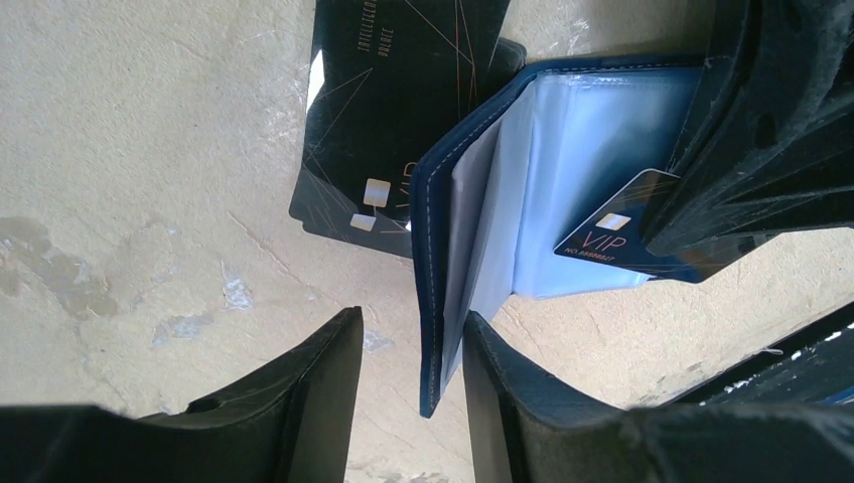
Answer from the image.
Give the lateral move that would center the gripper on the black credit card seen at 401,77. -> I'd say 0.002 m left.
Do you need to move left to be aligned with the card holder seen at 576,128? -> nope
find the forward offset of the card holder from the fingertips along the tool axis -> Roughly 0.048 m.
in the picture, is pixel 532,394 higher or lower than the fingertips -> Pixel 532,394 is lower in the picture.
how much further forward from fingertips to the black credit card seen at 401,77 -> 0.049 m more.
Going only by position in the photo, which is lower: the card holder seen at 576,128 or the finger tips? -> The finger tips are lower in the photo.
